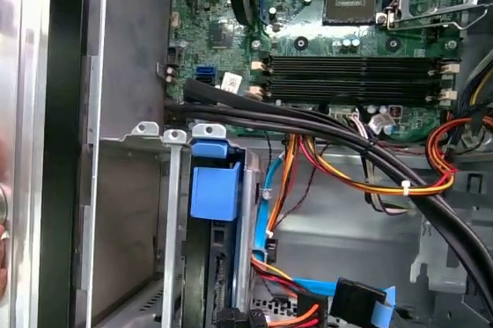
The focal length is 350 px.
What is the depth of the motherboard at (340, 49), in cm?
29.4
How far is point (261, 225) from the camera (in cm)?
25.0
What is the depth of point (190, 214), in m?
0.182
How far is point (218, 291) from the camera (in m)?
0.183
